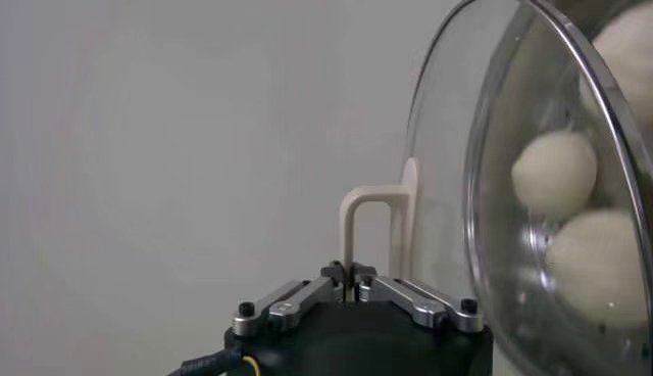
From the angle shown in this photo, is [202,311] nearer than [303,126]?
No

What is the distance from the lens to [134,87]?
55.8 centimetres

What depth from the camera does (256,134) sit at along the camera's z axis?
557mm

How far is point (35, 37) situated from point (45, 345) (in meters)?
0.540

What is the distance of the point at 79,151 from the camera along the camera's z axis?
57.2 cm

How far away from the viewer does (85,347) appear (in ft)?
1.995

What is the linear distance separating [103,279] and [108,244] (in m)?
0.065

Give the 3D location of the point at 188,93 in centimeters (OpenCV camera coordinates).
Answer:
(-22.9, -16.5, 55.5)

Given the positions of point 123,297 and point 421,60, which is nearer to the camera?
point 421,60

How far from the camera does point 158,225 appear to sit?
580 millimetres

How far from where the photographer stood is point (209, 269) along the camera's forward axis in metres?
0.585

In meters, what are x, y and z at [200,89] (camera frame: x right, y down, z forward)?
(-0.208, -0.171, 0.553)

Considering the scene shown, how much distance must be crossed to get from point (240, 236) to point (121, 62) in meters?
0.349

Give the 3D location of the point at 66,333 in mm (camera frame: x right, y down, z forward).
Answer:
(-473, 254, 607)

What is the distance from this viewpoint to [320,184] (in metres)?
0.562

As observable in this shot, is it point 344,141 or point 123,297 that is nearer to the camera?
point 344,141

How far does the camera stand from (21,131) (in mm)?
571

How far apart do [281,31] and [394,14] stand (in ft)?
0.596

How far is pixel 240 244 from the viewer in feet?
1.896

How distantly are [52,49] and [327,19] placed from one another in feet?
1.506

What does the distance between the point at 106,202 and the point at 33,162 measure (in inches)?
5.64
